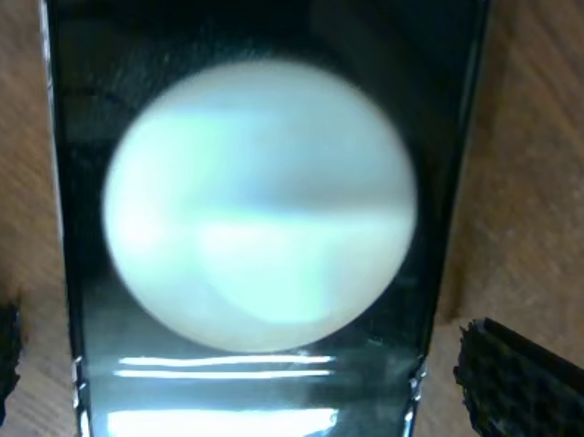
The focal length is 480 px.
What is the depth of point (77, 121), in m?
0.08
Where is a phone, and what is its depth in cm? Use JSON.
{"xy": [174, 2], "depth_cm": 7.7}
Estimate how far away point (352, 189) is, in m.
0.09
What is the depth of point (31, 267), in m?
0.10
